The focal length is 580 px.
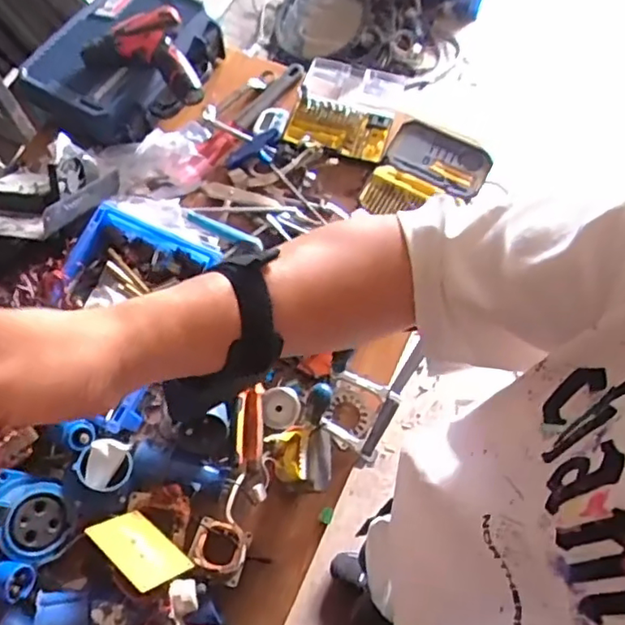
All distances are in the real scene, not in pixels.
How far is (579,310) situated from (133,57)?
0.999 meters

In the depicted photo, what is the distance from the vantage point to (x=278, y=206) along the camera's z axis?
3.496ft

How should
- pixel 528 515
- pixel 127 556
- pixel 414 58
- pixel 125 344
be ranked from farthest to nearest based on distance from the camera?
pixel 414 58 > pixel 127 556 > pixel 528 515 > pixel 125 344

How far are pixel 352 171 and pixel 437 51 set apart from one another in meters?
1.846

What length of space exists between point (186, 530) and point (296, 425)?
218 mm

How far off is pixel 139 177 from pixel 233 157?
0.590 ft

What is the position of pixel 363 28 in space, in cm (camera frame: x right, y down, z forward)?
(20.4, -114.5, 234.4)

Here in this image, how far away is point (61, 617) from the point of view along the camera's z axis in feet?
2.255

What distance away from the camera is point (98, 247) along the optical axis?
0.953 m

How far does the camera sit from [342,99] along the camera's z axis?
120.4 cm

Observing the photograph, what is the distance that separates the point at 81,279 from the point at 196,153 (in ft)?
1.109

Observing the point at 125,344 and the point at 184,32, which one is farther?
the point at 184,32

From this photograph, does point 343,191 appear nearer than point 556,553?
No

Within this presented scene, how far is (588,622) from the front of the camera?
27.9cm

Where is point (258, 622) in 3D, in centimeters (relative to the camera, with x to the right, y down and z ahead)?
(-7.3, 42.1, 79.1)

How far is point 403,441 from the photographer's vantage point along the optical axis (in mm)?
1665

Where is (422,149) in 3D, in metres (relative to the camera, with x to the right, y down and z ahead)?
(0.216, -0.319, 1.143)

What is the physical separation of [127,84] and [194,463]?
2.270ft

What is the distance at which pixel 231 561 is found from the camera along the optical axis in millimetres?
780

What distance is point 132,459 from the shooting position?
2.667ft

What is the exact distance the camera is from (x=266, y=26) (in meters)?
2.526

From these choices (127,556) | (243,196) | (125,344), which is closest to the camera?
(125,344)

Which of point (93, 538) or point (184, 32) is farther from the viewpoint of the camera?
point (184, 32)
